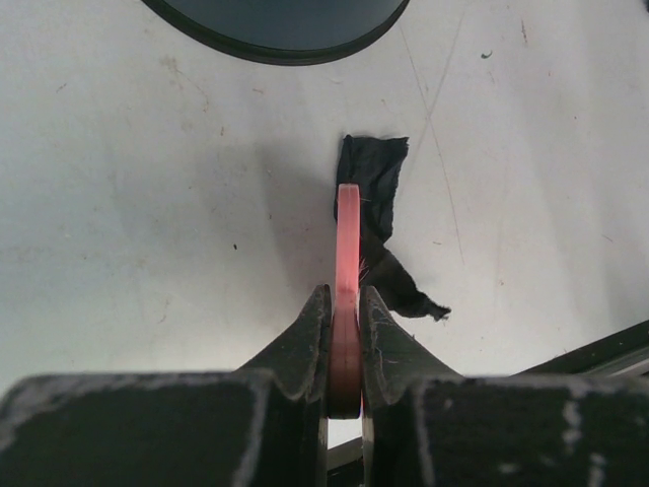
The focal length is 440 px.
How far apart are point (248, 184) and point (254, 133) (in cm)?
3.4

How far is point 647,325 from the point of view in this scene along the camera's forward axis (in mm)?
369

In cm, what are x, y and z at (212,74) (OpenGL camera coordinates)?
(-7.2, 11.0, -28.9)

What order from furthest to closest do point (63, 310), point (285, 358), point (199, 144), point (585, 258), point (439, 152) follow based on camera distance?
point (585, 258)
point (439, 152)
point (199, 144)
point (63, 310)
point (285, 358)

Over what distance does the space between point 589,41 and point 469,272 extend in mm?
245

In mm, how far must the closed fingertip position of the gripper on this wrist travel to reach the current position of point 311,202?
157

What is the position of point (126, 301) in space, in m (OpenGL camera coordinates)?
(-0.117, -0.035, -0.266)

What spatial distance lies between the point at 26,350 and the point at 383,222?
227mm

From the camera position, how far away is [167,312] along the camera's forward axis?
0.271 metres

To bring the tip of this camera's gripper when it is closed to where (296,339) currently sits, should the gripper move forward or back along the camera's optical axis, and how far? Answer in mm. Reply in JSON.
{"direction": "back", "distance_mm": 51}

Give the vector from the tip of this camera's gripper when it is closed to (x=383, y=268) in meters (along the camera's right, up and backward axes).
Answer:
(0.032, 0.001, -0.152)

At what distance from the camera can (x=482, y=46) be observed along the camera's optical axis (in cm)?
34.3

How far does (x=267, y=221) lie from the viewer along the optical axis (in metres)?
0.290

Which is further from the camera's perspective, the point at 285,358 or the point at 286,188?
the point at 286,188

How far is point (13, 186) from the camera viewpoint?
10.11 inches

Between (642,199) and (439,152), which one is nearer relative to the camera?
(439,152)

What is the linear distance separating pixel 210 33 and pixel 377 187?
146 mm

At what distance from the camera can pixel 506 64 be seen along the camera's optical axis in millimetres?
348

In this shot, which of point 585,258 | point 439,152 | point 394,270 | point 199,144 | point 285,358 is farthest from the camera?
point 585,258

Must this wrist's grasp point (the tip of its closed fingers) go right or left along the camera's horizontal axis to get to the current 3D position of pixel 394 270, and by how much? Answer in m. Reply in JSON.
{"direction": "right", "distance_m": 0.041}

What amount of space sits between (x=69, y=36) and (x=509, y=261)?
0.335 meters

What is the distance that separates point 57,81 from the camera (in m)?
0.266

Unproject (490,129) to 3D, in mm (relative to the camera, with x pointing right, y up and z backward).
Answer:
(133, 91, -339)

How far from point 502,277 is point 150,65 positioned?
28.9 centimetres

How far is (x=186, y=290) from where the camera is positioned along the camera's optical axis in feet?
0.901

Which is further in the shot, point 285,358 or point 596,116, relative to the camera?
point 596,116

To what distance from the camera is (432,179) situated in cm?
32.3
